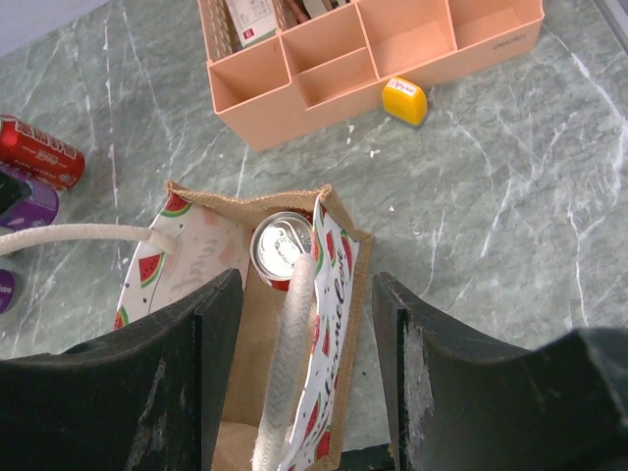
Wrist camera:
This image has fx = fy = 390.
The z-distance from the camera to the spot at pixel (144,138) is 521 mm.
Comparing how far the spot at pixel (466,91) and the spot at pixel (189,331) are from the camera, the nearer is the spot at pixel (189,331).
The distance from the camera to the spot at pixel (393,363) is 108 mm.
